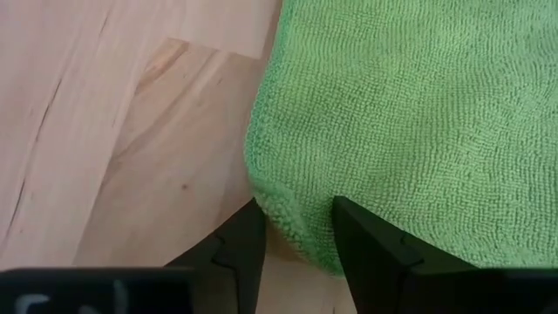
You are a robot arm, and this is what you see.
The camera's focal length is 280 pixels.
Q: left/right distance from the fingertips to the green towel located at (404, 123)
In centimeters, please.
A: Close to 4.4cm to the right.
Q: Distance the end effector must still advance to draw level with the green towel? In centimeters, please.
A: Something like 2.3cm.
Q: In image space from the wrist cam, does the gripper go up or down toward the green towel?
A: In the picture, up.
